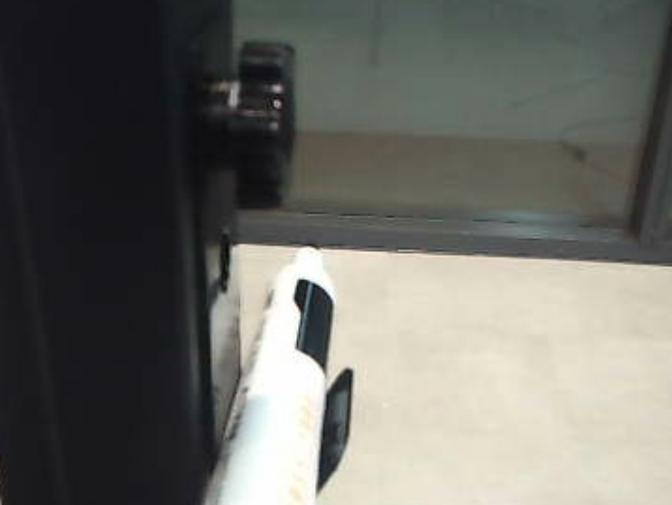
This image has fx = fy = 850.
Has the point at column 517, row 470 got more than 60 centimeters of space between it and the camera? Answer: yep
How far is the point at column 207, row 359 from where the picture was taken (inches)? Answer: Approximately 4.6 inches.
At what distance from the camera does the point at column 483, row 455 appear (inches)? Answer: The depth is 54.0 inches.
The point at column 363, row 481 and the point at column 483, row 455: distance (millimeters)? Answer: I get 204 millimeters.
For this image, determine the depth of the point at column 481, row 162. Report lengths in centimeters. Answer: It's roughly 189.1 centimeters from the lens.
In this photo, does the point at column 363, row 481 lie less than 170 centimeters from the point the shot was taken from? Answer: yep
